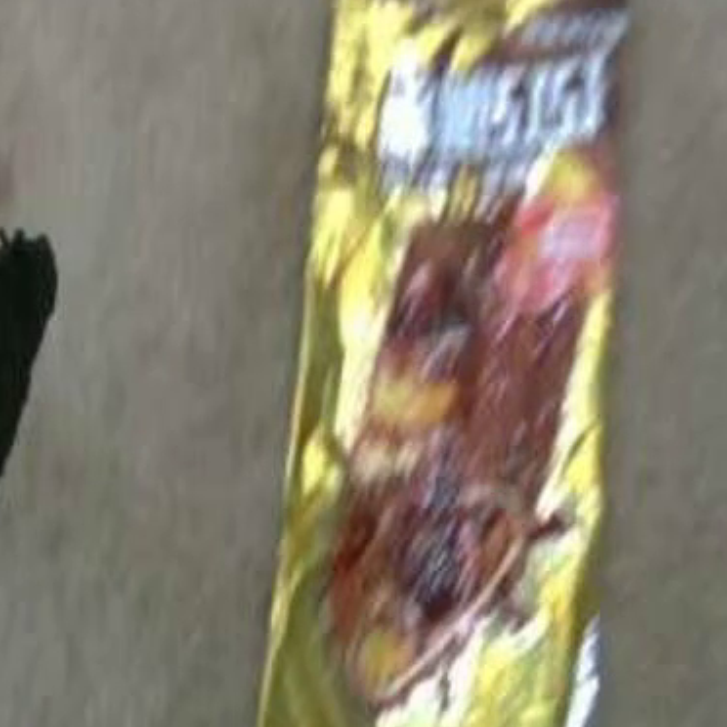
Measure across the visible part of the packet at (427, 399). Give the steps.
Physical size ≈ 7.3 cm
Endpoints: (294, 393), (602, 407)
Apparent size = √((602 - 294)² + (407 - 393)²) = 308 px
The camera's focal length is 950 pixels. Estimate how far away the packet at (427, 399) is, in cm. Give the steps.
Distance = focal length × physical size / apparent size = 950 × 7.3 / 308 = 22.5 cm
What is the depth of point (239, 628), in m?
0.226
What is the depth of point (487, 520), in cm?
21.7
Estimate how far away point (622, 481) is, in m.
0.226
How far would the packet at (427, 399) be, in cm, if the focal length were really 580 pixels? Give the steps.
Distance = focal length × physical size / apparent size = 580 × 7.3 / 308 = 13.7 cm
